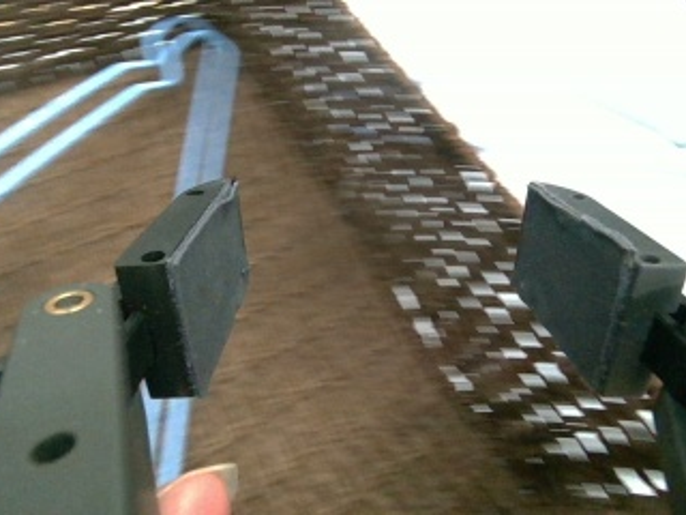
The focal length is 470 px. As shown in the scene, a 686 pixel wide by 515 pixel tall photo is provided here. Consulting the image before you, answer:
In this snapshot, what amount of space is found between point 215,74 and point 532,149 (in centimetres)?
24.0

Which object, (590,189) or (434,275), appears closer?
(434,275)

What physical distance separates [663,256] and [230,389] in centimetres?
19.3

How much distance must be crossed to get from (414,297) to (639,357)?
162 mm

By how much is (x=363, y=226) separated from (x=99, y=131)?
17.0 cm

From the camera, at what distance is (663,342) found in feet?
0.254

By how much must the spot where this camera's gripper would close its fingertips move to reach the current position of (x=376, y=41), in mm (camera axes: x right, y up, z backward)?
(6, 84, -84)

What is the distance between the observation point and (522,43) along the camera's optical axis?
420 millimetres

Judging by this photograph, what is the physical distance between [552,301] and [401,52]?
0.332m

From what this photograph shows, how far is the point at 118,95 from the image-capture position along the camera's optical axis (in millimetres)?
301

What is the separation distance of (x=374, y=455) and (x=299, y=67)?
207 mm

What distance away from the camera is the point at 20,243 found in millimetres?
242

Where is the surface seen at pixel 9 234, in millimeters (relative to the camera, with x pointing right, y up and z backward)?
(-172, 12, -244)

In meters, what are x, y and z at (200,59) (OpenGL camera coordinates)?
(-0.100, 0.139, -0.328)

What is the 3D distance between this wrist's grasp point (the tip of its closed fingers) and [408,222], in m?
0.119

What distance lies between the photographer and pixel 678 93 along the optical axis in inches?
16.83

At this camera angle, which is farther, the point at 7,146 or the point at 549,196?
the point at 7,146

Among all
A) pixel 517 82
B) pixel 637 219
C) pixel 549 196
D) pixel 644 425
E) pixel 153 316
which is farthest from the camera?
pixel 517 82

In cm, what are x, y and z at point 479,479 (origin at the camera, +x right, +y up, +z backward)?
(6.6, -10.8, -22.3)

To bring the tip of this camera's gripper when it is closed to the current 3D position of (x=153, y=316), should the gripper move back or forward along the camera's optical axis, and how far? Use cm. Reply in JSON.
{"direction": "back", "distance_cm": 2.9}

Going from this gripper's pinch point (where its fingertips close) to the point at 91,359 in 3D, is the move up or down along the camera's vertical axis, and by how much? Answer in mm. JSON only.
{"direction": "down", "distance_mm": 18}

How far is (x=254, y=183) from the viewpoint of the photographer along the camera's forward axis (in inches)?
11.28

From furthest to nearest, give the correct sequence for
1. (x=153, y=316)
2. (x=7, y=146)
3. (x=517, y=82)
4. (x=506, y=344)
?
(x=517, y=82) → (x=7, y=146) → (x=506, y=344) → (x=153, y=316)

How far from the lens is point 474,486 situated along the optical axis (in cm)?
22.1

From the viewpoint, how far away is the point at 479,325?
0.673 ft

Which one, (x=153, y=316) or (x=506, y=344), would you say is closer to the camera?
(x=153, y=316)

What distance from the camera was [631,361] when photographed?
0.084 m
